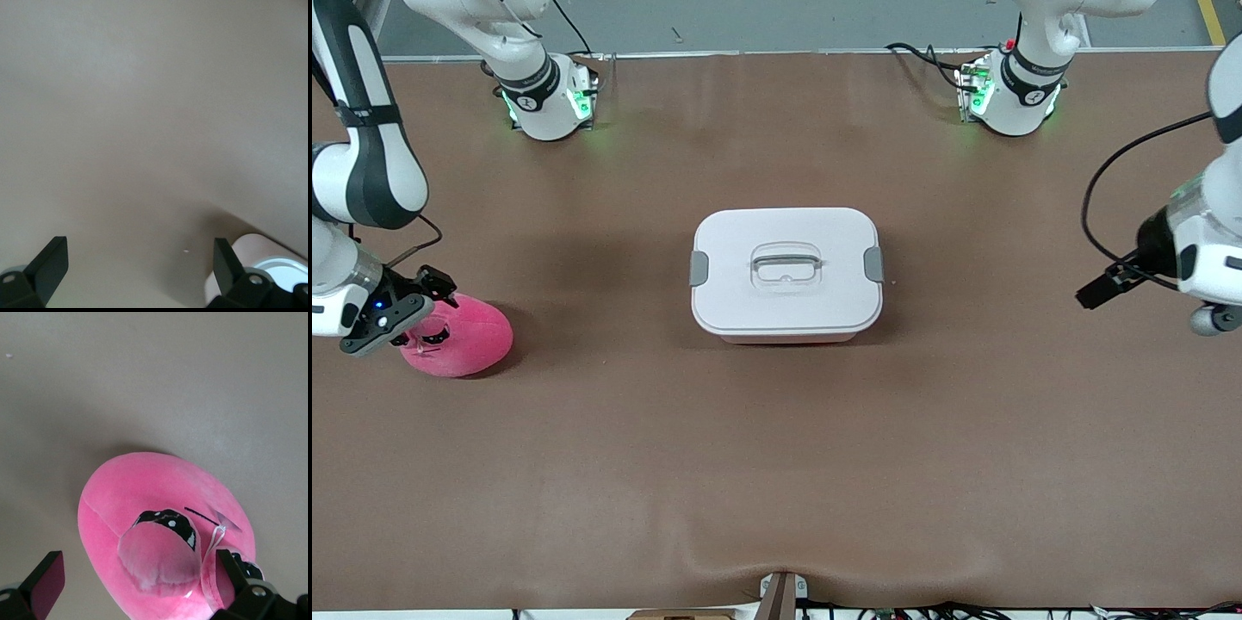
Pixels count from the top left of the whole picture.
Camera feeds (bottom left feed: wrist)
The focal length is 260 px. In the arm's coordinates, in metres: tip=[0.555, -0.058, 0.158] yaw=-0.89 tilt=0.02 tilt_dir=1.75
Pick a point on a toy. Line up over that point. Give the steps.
Toy: at (162, 500)
Spot straight below the gripper: (144, 528)
Gap right in the image ≈ 0.015 m
Gap up in the image ≈ 0.011 m
Image right, in the arm's axes = (cos(yaw), sin(yaw)) = (cos(-0.89), sin(-0.89)) = (0.629, -0.777)
Image up, in the arm's axes = (-sin(yaw), cos(yaw)) = (0.777, 0.629)
Move = gap right × image right + gap up × image up = 0.015 × (0.629, -0.777) + 0.011 × (0.777, 0.629) = (0.018, -0.005) m
Target = tip + move = (0.555, -0.058) + (0.018, -0.005) = (0.573, -0.063) m
Distance to move = √(0.018² + (-0.005)²) = 0.019 m
Lined up before the move (within 0.02 m)? 0.019 < 0.02, so yes
